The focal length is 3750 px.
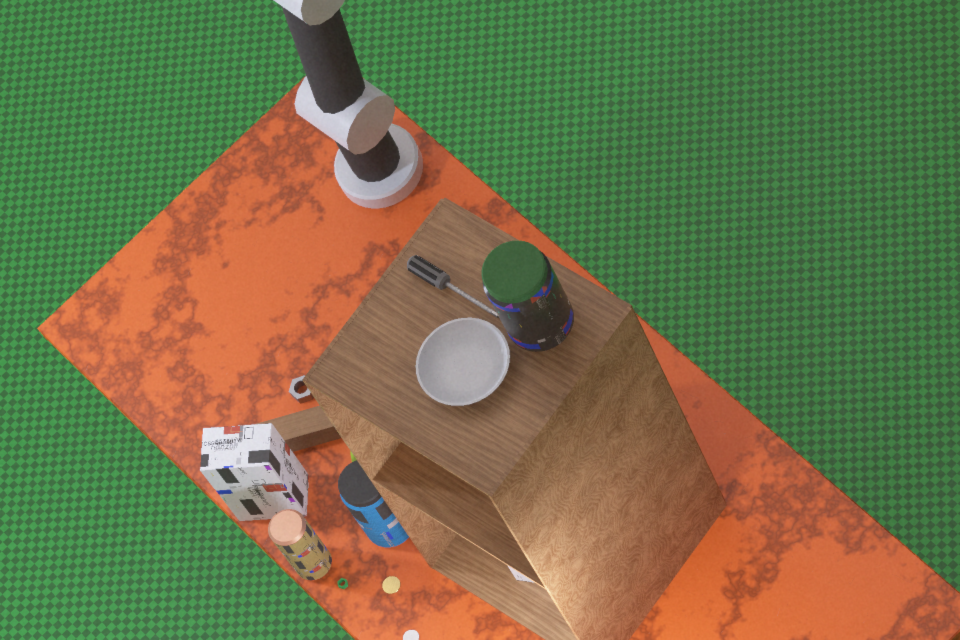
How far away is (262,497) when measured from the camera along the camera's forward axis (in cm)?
512.1

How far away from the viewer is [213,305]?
5.361m

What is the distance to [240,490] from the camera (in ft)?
16.737

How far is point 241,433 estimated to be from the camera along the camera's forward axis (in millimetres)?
5053

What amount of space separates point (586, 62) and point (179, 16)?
75.1cm

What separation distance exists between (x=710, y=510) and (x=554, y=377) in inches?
22.92

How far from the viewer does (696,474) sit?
489.6 cm

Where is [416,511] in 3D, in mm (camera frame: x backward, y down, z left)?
(-4972, 254, 84)

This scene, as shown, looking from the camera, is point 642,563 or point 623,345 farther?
point 642,563

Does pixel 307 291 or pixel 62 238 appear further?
pixel 62 238

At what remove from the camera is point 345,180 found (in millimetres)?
5357

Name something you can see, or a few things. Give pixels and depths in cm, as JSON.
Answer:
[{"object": "jar", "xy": [527, 296], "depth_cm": 438.1}, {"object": "bowl", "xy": [462, 361], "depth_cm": 451.9}]

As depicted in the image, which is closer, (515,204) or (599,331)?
(599,331)

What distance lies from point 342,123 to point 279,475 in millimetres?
498

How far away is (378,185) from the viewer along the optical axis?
534.0cm

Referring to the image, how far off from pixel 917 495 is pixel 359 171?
42.99 inches

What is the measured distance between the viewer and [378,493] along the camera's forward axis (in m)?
4.992

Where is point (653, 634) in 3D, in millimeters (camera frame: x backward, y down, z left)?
(-4973, 417, -230)
